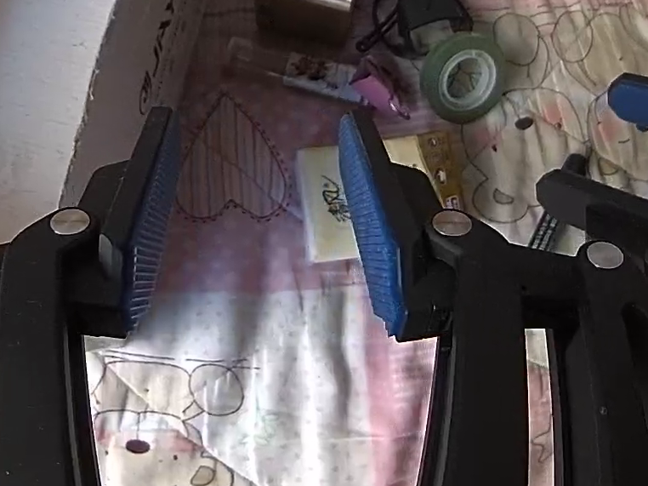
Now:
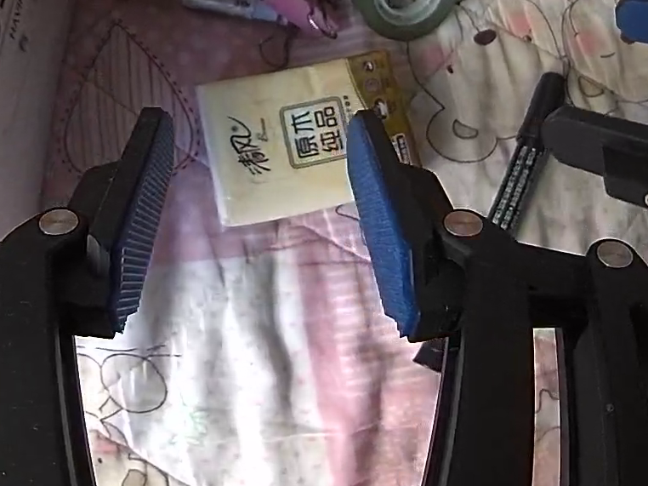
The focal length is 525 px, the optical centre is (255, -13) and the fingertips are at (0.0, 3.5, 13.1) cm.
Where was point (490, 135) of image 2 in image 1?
[522, 202]
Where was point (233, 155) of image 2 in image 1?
[324, 206]
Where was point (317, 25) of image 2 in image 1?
[395, 108]
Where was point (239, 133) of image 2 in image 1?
[329, 188]
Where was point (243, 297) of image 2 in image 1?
[317, 321]
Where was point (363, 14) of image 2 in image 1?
[429, 100]
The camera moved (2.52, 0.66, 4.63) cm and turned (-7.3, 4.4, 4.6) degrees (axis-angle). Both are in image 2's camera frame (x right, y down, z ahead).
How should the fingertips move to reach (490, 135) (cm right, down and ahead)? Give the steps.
In image 1: (522, 202)
Lens distortion: too large to triangulate
Depth by eye ~ 18.3 cm
Right of the camera ~ 9.1 cm
Down from the camera ~ 5.7 cm
From the fingertips = (right, down, depth) - fingertips = (9.1, 5.7, 18.3) - (0.0, 3.5, 13.1) = (9.1, 2.2, 5.2) cm
Between the fingers? no
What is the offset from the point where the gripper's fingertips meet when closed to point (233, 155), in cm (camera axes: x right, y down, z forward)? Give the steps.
In image 1: (324, 206)
Lens distortion: too large to triangulate
Depth by eye ~ 16.2 cm
Right of the camera ~ -0.7 cm
Down from the camera ~ 5.4 cm
From the fingertips = (right, down, depth) - fingertips = (-0.7, 5.4, 16.2) - (0.0, 3.5, 13.1) = (-0.7, 1.9, 3.1) cm
Between the fingers? no
